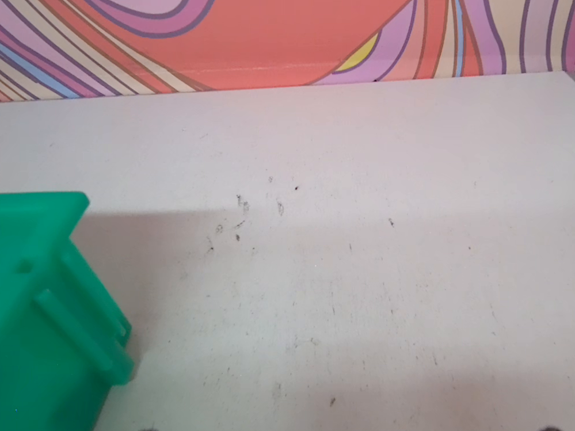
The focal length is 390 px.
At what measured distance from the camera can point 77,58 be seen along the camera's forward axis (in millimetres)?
427

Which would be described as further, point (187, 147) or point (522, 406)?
point (187, 147)

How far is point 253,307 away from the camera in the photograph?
212 millimetres

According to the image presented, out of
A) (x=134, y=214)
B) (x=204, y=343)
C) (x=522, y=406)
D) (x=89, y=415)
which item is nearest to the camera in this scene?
(x=522, y=406)

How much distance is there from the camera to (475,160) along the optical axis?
10.90 inches

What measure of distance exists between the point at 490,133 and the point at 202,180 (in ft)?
0.752

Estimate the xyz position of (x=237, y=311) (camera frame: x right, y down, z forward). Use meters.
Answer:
(-0.025, 0.048, 0.212)

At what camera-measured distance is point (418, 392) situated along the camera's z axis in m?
0.166

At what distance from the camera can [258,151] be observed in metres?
0.315

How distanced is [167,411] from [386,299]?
0.377 ft

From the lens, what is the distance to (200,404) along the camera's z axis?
17.9 centimetres

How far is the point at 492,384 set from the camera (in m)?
0.163

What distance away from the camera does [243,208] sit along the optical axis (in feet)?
0.889

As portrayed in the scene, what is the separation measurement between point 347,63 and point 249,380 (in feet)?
1.055

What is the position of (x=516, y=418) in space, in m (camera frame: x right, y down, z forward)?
(0.099, 0.083, 0.151)

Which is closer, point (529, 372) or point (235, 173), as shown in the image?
point (529, 372)

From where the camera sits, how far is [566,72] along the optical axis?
14.82 inches

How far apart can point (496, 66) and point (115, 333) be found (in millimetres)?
413

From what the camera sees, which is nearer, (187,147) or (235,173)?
(235,173)

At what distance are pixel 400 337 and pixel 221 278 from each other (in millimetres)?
105

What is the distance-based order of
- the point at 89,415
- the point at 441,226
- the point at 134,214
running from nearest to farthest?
1. the point at 89,415
2. the point at 441,226
3. the point at 134,214

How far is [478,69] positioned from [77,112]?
39.4 centimetres

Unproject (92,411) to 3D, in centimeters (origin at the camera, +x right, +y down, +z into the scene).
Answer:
(-8.1, 7.9, 17.7)
